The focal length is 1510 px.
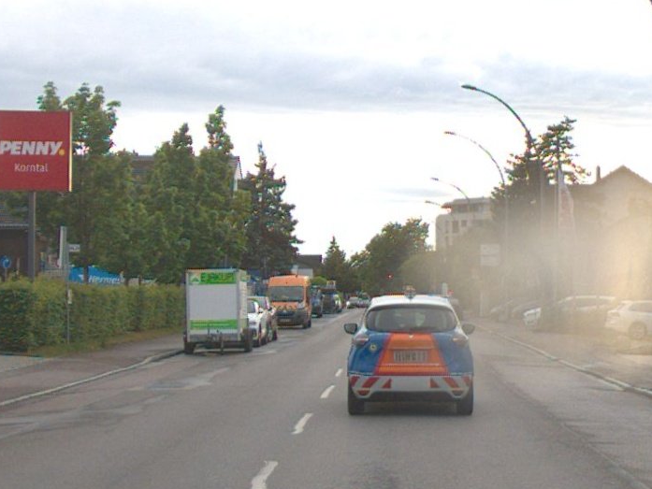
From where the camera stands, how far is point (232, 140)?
260 feet

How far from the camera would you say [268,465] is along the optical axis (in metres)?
14.3

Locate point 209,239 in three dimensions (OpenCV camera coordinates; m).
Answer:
(-5.15, -0.19, 67.55)

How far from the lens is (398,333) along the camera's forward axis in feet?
64.3

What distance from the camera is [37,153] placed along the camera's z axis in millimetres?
40688

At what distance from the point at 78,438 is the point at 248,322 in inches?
1097

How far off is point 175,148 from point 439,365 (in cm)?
4992

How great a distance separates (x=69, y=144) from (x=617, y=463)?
28564 mm

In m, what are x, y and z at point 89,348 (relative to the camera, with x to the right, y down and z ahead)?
(-6.53, 2.75, 42.54)

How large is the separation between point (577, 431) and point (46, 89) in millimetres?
33661

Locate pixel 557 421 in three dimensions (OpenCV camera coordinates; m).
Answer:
(2.90, 2.13, 18.83)

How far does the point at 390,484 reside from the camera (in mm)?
12444

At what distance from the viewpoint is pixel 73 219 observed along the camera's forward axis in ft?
160

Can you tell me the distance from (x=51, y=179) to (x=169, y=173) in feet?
89.3

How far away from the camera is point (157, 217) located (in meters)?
55.0

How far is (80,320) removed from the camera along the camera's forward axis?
43.9 m

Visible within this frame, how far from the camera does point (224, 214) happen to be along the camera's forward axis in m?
77.1
